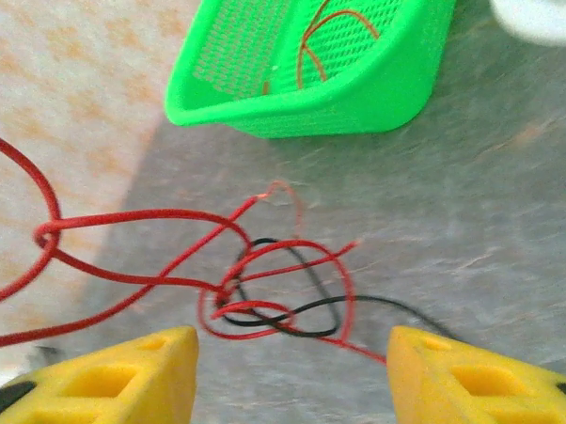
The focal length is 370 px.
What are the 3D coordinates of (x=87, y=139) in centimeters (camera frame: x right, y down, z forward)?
(-32.6, -12.1, 61.7)

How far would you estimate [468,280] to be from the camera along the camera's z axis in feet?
0.682

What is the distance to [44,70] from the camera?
1.842 ft

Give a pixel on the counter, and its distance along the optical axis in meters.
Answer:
(496,198), 0.213 meters

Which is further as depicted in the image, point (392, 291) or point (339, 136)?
point (339, 136)

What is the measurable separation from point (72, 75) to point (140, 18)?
0.158 metres

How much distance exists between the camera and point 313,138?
1.113 feet

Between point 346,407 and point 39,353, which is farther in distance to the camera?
point 39,353

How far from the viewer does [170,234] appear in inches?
17.83

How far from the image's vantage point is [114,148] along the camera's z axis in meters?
0.646

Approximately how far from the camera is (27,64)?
0.547m

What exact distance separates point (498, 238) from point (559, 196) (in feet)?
0.122

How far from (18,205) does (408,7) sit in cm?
61.6

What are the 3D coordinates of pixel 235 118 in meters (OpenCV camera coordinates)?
(-0.034, -0.067, 0.263)

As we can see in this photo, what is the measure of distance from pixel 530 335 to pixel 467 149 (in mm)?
117

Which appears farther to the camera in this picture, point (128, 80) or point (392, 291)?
point (128, 80)

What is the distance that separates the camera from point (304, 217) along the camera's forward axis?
0.313m

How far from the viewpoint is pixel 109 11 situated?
1.986 feet
